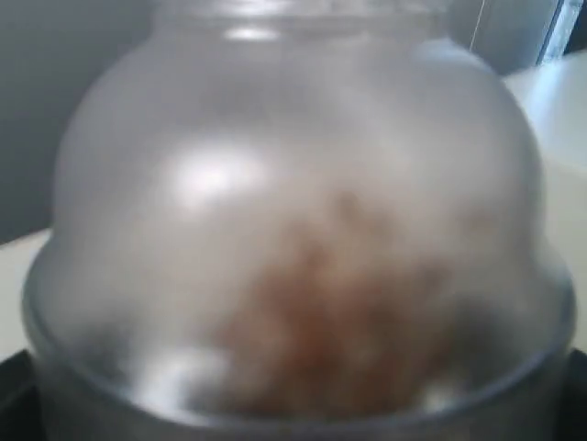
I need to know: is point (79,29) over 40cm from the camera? yes
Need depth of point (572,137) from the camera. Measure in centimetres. Close to 85.9cm.
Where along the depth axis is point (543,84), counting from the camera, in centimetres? It's 112.4cm away.
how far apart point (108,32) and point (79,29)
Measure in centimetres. Somewhere around 4.3cm.
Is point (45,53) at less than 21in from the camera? no
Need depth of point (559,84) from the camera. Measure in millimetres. It's 1130mm away.
